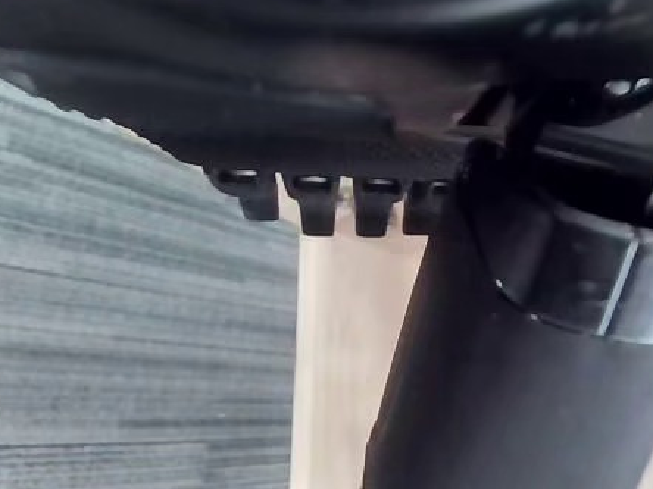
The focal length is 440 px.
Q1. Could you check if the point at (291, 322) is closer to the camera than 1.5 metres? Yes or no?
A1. yes

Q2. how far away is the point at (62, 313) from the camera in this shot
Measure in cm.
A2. about 53 centimetres

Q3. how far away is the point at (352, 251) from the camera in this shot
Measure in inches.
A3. about 28 inches

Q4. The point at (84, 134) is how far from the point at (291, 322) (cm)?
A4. about 36 centimetres

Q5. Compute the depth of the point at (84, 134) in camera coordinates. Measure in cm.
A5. about 61 centimetres

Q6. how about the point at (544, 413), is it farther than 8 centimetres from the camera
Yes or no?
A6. no

